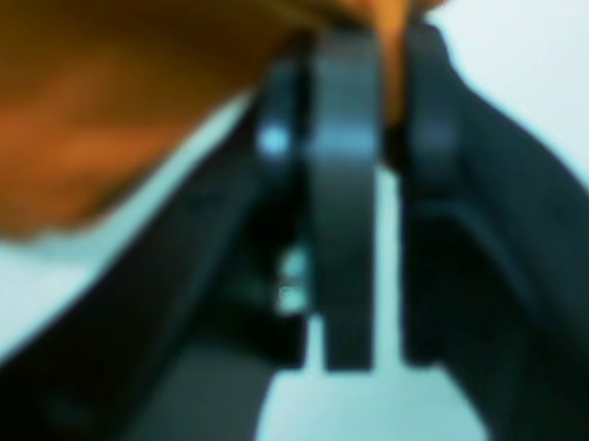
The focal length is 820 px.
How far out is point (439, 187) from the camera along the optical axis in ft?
0.28

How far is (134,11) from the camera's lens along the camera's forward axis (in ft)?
0.59

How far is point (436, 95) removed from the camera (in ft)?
0.29

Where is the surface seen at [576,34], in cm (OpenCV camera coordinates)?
(10.1, -6.6, 27.8)

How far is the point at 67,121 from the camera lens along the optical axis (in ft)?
0.61

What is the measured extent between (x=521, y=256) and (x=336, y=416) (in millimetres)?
211

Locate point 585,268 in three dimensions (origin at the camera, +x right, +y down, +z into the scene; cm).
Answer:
(2.5, 0.4, 6.8)

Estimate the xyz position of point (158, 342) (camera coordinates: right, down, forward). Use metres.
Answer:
(-0.010, 0.009, 0.067)

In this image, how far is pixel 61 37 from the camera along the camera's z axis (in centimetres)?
18.1

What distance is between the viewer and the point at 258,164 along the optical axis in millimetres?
89

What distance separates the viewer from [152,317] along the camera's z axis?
69 millimetres

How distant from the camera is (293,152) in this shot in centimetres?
9.1

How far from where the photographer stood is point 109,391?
6.2 centimetres
